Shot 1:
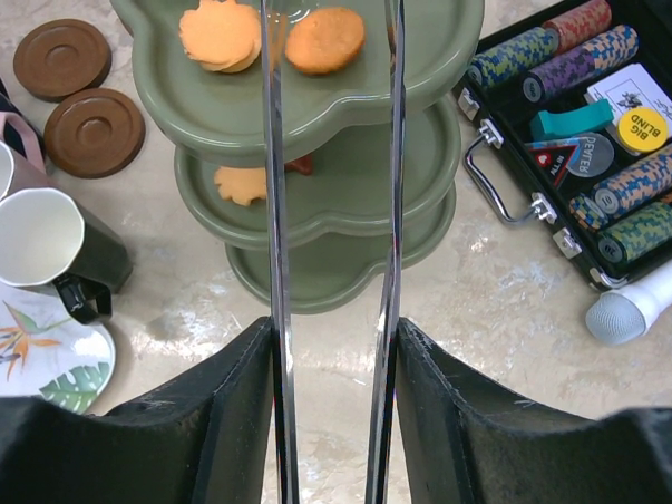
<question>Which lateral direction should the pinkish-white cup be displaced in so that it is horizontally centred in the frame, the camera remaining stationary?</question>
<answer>right</answer>
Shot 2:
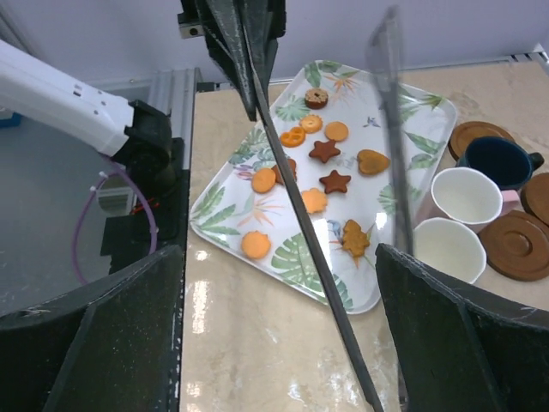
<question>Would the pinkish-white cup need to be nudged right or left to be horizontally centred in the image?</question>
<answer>left</answer>
